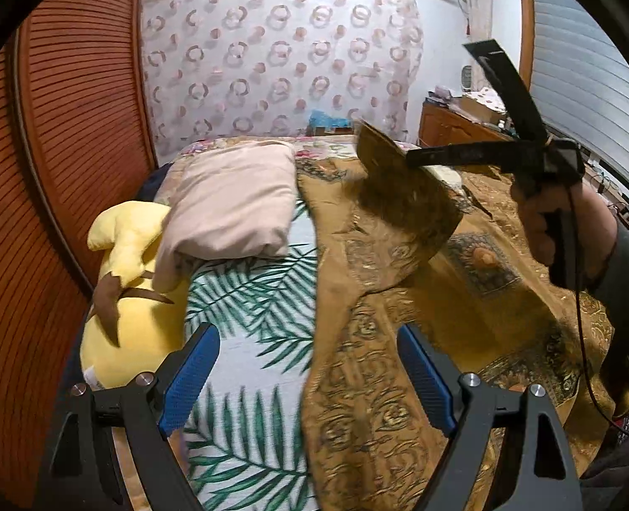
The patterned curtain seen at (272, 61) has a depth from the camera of 150.4 centimeters.
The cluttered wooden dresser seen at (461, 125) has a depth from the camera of 150.9 centimeters.
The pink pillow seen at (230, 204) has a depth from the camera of 23.6 centimeters.
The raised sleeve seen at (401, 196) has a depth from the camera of 28.2 centimeters.
